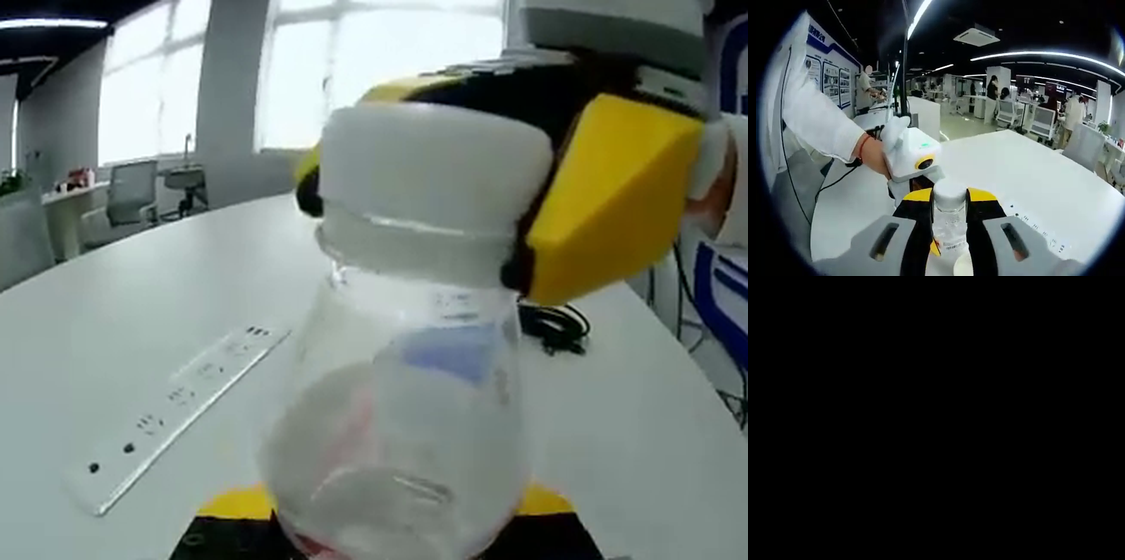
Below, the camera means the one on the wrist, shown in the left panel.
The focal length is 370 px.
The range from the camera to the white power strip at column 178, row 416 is 0.8 feet.
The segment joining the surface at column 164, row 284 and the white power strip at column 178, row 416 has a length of 1.0 feet.
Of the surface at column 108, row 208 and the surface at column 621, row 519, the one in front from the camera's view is the surface at column 621, row 519.
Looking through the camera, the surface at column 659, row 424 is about 0.9 feet away.
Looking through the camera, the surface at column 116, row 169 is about 7.5 feet away.
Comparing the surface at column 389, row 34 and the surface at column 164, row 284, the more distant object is the surface at column 389, row 34.
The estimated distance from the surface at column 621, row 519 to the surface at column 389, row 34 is 8.8 feet.
